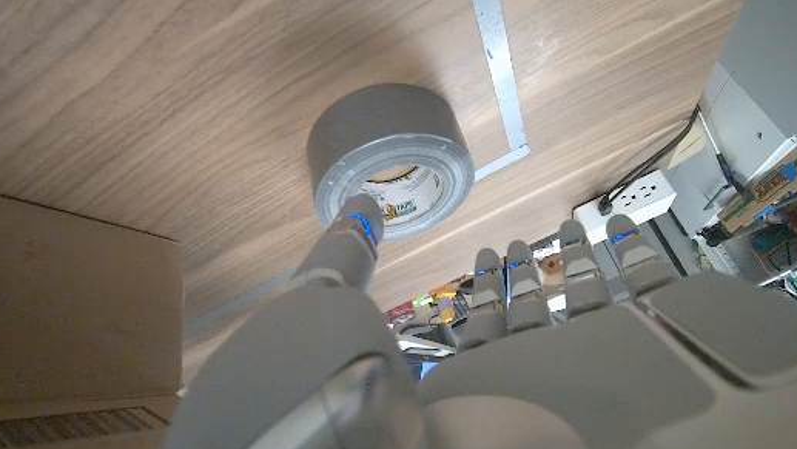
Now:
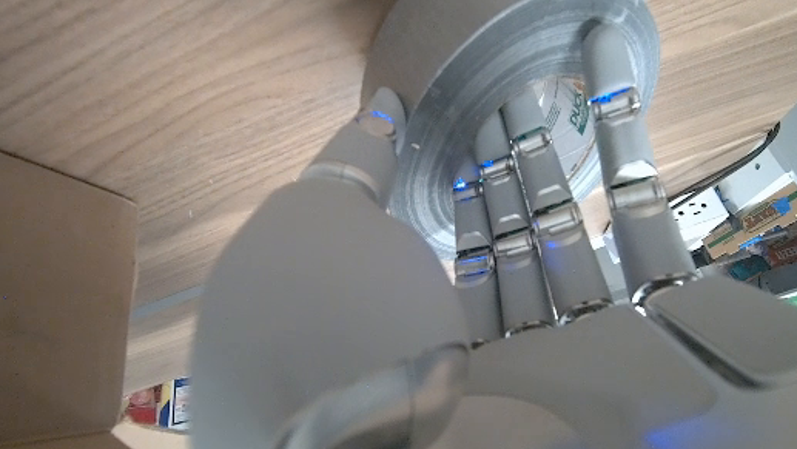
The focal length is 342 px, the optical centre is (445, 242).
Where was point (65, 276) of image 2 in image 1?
[140, 296]
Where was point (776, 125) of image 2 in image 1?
[694, 112]
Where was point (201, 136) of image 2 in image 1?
[217, 193]
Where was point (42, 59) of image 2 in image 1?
[120, 164]
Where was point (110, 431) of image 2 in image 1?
[175, 393]
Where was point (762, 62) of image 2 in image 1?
[641, 72]
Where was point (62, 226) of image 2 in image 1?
[135, 263]
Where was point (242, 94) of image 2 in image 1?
[240, 163]
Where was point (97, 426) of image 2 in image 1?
[168, 390]
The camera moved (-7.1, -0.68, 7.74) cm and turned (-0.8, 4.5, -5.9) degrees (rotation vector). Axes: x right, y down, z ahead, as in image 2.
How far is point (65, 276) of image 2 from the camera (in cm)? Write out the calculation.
In image 1: (140, 296)
Lens distortion: small
Without the rotation = (140, 296) rotated by (0.8, -4.5, 5.9) degrees = (84, 260)
Parallax in x = 84 - 65 = 19 px
Pixels from centre = 84 - 445 = -361 px
Depth = (focal length · move right - pixels from centre · move ahead) / parallax = (342 · (-7.1) - (-361) · 7.74) / 19 = (-2428.2 - (-2794.14)) / 19 = 365.94 / 19 = 19.3 cm
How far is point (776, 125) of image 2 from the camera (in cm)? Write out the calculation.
In image 1: (694, 112)
Lens distortion: small, but non-square pixels can throw off triangulation
Depth ≈ 37.2 cm
